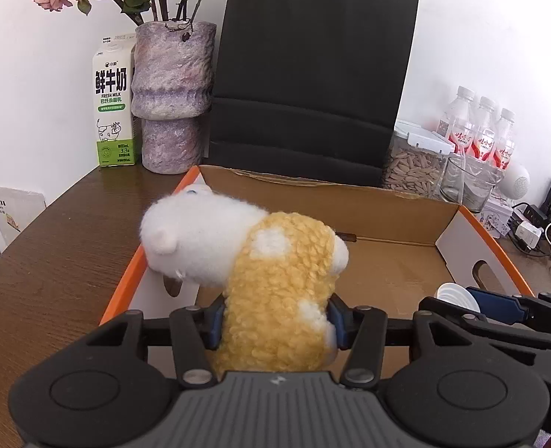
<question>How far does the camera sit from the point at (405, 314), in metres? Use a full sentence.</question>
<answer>Along the camera's viewing axis, the point at (405, 314) is 0.240m out.</answer>
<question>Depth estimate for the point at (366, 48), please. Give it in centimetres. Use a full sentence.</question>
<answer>From the lens, the point at (366, 48) is about 29.5cm away.</answer>
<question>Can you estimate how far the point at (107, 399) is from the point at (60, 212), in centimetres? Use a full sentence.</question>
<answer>The distance of the point at (60, 212) from the point at (107, 399) is about 37.6cm.</answer>
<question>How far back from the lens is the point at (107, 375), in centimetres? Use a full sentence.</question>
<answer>The point at (107, 375) sits 5.1cm from the camera.</answer>
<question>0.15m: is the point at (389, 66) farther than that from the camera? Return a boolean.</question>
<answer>true</answer>
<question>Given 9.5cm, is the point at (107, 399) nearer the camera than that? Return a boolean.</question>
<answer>true</answer>
